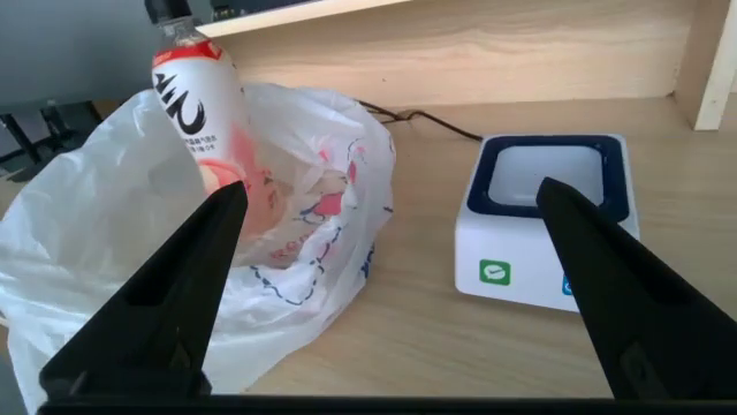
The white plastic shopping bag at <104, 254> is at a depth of 29.9 cm.
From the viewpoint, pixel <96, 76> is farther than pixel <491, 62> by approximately 13.9 cm.
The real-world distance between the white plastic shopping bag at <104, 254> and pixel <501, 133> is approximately 43.1 cm.
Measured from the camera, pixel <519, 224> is 20.4 cm away.
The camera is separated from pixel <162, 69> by 28.7 cm.
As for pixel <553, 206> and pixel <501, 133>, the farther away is pixel <501, 133>.
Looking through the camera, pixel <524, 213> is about 21.1 cm away.
